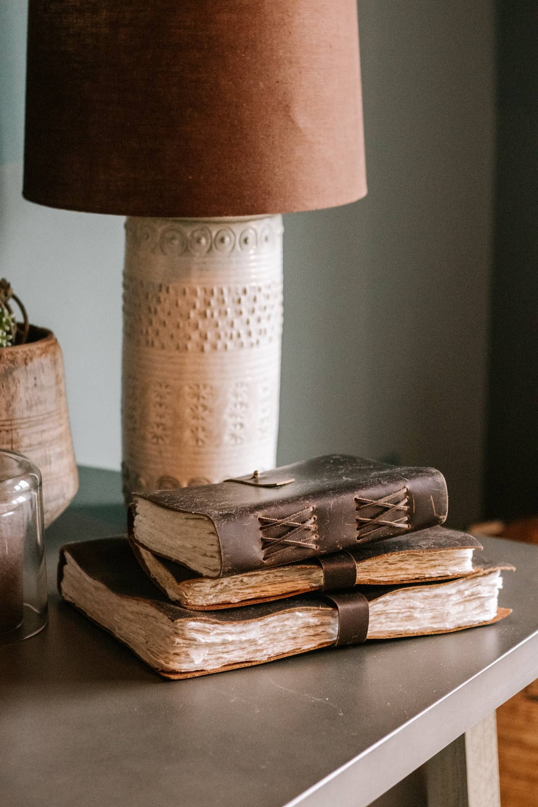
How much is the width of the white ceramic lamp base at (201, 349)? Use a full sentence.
The true width of the white ceramic lamp base at (201, 349) is 0.135 m.
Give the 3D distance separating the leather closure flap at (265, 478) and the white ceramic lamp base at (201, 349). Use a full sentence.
From the leather closure flap at (265, 478) to the white ceramic lamp base at (201, 349) it is 0.214 m.
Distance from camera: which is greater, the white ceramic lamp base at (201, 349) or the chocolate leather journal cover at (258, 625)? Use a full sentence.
Comparing how far the white ceramic lamp base at (201, 349) and the chocolate leather journal cover at (258, 625) are from the camera, the farther is the white ceramic lamp base.
